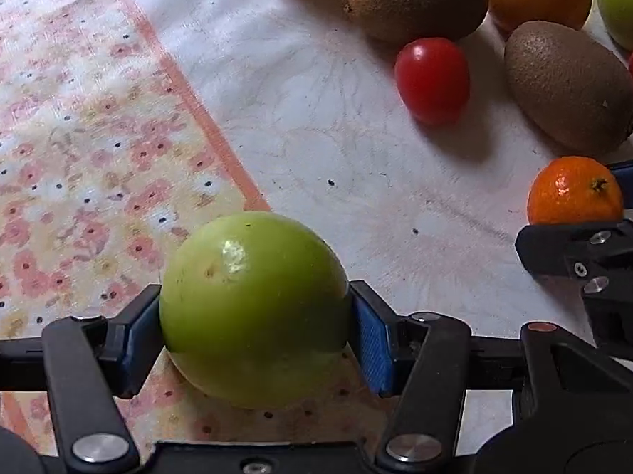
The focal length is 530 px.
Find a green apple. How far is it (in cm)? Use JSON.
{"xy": [255, 308], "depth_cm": 11.6}
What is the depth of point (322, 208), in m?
0.190
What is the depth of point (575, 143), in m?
0.188
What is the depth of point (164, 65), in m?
0.223
